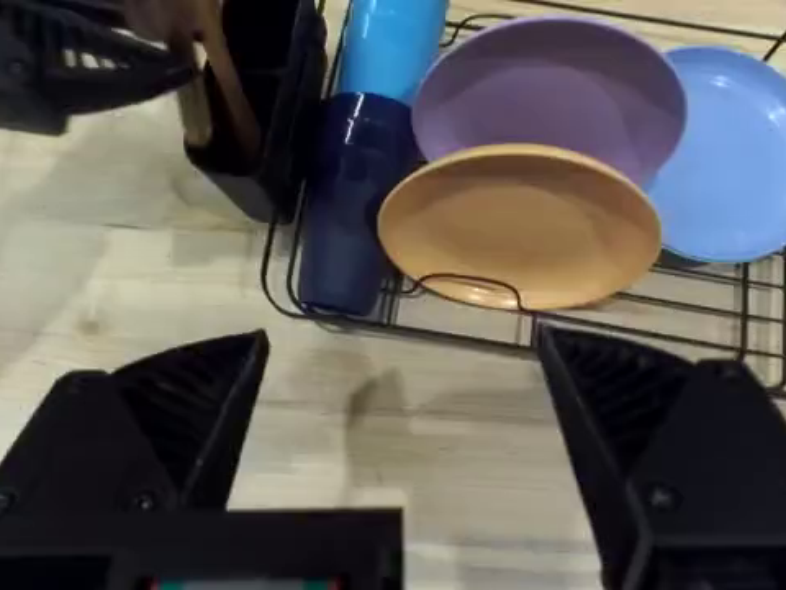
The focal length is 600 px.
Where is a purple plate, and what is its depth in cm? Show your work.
Position in the image: (551, 90)
Edges: (424, 78), (684, 111)
Apparent span = sqrt((684 - 424)**2 + (111 - 78)**2) = 262 px
True span ~ 16.1 cm
Depth = focal length * true span / apparent span = 600 * 16.1 / 262 = 36.9 cm
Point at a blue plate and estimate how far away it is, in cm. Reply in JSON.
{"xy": [757, 148], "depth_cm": 47.5}
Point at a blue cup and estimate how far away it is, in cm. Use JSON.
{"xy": [352, 181], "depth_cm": 39.8}
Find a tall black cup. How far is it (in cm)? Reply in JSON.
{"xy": [264, 99], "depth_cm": 40.7}
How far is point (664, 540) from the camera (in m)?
0.104
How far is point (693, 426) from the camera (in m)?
0.127
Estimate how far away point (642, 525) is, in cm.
10.8
